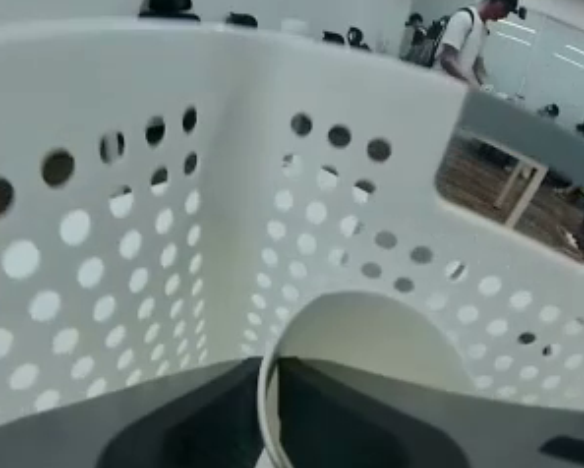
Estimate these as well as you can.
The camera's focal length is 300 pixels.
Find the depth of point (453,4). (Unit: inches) Around 154.4 inches.
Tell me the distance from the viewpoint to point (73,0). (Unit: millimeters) Somewhere near 1298 millimeters.
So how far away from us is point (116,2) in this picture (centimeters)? Its depth is about 151.9 centimeters.
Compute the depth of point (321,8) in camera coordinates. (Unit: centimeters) It's roughly 309.2 centimeters from the lens.
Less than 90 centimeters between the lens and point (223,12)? no
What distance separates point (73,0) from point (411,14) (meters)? approx 5.288 meters
